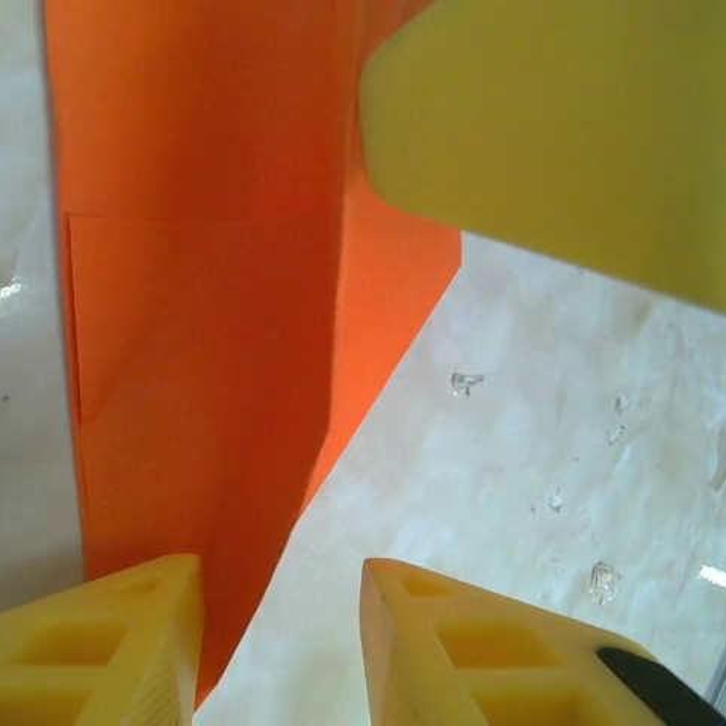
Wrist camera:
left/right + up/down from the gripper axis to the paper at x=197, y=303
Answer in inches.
left by 0.5 inches; up by 1.6 inches
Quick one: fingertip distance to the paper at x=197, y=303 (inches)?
1.8 inches
